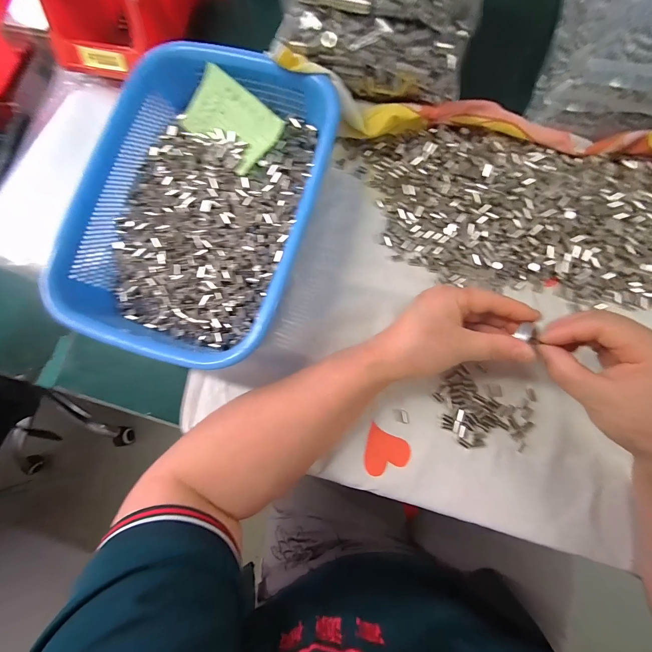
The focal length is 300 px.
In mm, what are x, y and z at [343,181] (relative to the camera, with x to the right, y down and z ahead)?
(19, -158, 331)

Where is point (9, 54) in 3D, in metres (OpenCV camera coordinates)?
(-0.402, -0.345, 0.384)

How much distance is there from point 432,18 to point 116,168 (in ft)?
0.98

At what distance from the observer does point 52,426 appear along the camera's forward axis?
3.567 feet

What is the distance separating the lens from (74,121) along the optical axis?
336 millimetres

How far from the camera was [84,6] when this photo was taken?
0.35 meters

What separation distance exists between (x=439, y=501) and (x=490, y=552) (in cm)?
25.1

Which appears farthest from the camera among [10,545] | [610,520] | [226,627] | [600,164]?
[10,545]

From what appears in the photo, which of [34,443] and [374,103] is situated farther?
[34,443]

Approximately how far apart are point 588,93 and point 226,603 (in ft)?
1.55

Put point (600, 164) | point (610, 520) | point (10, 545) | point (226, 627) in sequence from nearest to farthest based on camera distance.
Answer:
point (226, 627), point (610, 520), point (600, 164), point (10, 545)

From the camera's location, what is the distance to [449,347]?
233 mm

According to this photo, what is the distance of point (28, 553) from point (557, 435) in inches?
61.92

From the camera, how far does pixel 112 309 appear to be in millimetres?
300

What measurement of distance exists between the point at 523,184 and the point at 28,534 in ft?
5.28

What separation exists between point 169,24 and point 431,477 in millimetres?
555

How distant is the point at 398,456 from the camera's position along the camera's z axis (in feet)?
0.92

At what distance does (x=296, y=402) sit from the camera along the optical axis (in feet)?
0.80

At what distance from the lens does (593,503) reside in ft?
0.87

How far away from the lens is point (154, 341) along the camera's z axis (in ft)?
0.86

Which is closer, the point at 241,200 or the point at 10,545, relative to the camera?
the point at 241,200

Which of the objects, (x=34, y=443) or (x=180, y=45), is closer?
(x=180, y=45)

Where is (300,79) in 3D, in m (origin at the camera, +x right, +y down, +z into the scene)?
(-0.023, -0.224, 0.275)
